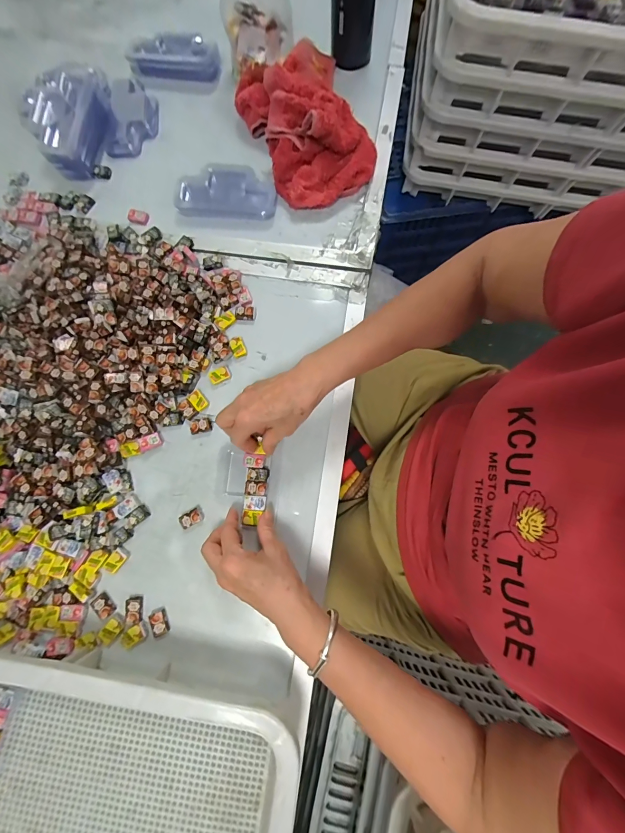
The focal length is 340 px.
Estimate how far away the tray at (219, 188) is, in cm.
47.7
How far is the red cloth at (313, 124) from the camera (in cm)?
47.1
